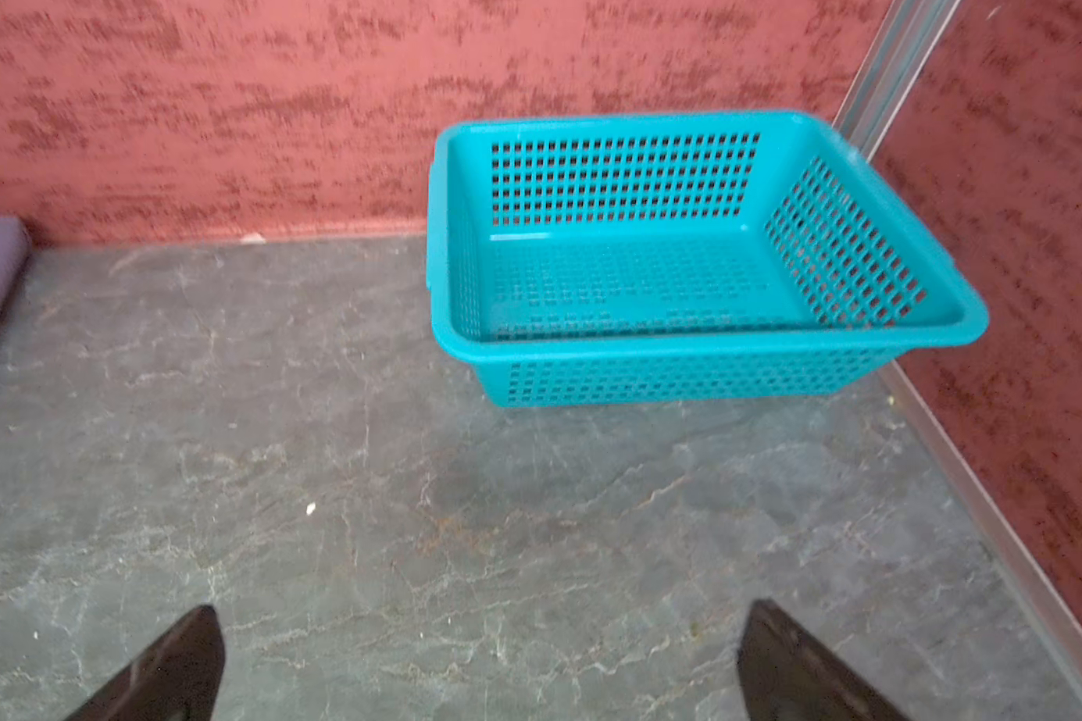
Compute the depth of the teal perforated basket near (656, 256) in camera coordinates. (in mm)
520 mm
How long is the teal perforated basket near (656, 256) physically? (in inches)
14.2 in
